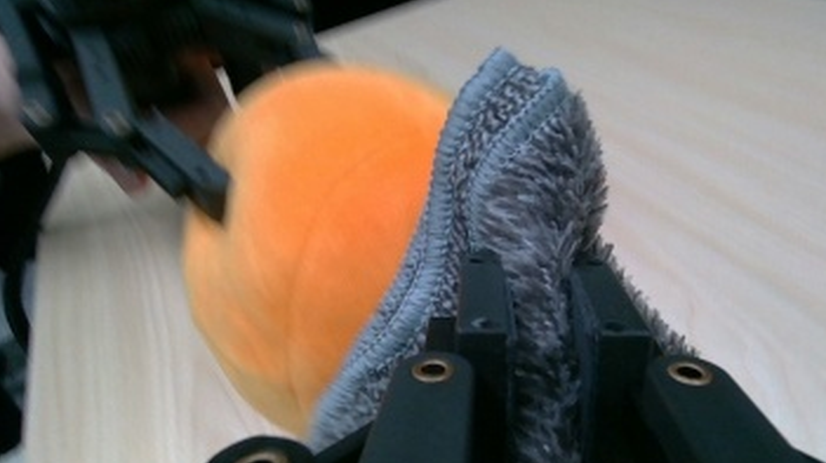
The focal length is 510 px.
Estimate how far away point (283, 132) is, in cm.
15.1
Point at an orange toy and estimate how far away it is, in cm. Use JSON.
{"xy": [323, 146], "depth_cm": 14.9}
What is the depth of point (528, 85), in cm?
10.0
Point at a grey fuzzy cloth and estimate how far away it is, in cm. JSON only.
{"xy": [516, 198], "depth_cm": 9.5}
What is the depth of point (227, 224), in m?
0.154
